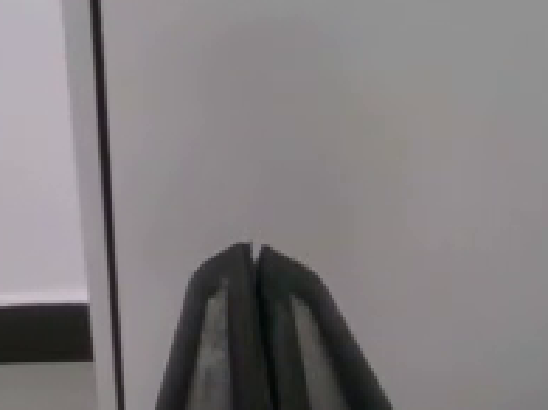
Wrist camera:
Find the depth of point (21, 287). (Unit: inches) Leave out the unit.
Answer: 20.9
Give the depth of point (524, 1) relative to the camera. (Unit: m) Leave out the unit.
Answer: 0.236
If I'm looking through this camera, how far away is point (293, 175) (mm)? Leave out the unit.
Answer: 260
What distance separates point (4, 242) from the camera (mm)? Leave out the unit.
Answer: 510
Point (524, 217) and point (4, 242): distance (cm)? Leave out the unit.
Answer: 32.2
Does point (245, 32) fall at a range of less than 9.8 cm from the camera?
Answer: no
